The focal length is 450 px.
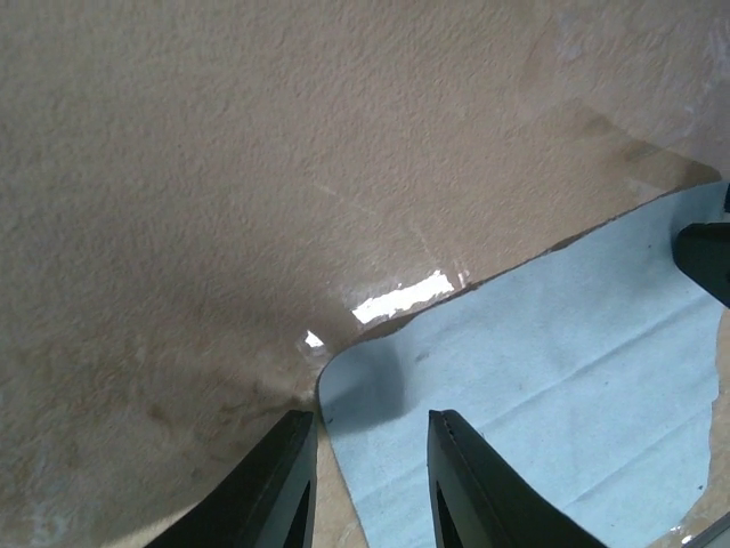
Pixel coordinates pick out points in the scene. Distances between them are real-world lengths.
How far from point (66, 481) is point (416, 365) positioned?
2.85 inches

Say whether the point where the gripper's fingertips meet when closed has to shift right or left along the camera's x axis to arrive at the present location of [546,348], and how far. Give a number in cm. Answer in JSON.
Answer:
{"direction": "right", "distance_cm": 4.8}

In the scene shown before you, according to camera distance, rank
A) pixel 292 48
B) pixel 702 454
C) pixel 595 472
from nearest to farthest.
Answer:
1. pixel 292 48
2. pixel 595 472
3. pixel 702 454

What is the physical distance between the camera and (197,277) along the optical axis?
0.079 metres

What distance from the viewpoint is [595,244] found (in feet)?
0.384

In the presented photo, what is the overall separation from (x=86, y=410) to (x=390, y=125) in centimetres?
7.6

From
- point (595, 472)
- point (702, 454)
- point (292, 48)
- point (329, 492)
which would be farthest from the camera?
point (702, 454)

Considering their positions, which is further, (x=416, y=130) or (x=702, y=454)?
(x=702, y=454)

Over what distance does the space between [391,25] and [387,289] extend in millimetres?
51

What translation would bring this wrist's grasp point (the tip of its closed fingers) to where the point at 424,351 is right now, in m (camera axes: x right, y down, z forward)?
(0.012, -0.016, 0.009)

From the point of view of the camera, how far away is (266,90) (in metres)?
0.075

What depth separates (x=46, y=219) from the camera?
6.8 centimetres

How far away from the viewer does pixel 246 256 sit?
0.268ft

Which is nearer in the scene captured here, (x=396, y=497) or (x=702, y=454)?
(x=396, y=497)

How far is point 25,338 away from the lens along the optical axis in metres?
0.071

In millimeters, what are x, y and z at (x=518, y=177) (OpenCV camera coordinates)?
(34, -22, 101)

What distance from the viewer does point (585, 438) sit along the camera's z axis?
13.8 centimetres

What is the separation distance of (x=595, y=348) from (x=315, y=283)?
0.089 m

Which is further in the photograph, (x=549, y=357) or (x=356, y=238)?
(x=549, y=357)

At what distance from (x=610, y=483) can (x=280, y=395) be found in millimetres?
127

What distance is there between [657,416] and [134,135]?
0.174 meters

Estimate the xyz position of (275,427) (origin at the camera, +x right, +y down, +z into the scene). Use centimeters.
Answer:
(-1.7, 2.8, 8.3)

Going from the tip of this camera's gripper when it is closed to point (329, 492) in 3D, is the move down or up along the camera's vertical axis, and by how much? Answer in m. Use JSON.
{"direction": "down", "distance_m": 0.017}

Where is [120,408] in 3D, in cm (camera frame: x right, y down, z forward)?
(-4.5, 2.4, 8.0)

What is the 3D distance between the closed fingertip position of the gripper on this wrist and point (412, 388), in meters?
0.016

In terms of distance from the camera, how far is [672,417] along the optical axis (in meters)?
0.156

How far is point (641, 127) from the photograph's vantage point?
112mm
